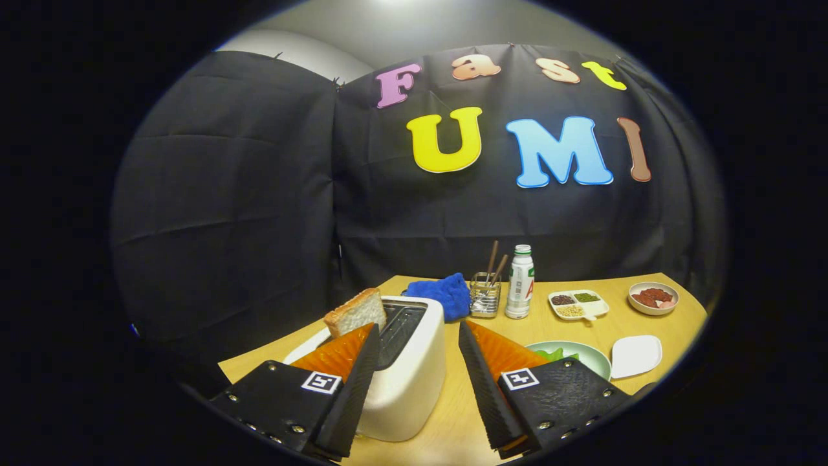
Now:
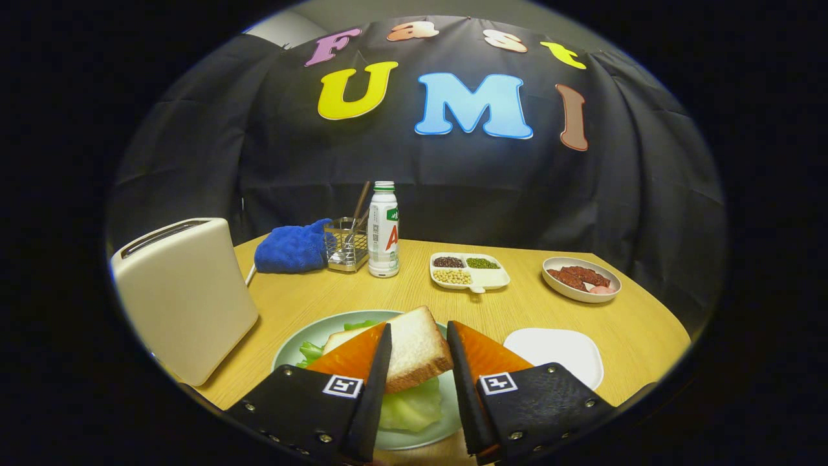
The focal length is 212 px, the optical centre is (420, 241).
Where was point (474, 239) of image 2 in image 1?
[573, 275]
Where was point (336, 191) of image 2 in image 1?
[450, 243]
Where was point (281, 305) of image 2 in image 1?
[452, 350]
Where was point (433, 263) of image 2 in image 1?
[552, 302]
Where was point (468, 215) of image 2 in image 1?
[568, 255]
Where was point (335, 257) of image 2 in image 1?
[477, 307]
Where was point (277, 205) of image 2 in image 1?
[386, 253]
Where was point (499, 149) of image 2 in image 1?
[588, 196]
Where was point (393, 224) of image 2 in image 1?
[531, 279]
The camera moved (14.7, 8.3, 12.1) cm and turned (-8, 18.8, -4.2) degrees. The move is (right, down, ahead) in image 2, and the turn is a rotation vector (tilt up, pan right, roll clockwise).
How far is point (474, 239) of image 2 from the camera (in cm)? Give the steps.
Match in image 1: (573, 275)
Lens distortion: too large to triangulate
Depth ≈ 65.9 cm
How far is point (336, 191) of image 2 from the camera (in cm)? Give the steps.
Match in image 1: (450, 243)
Lens distortion: too large to triangulate
Depth ≈ 67.1 cm
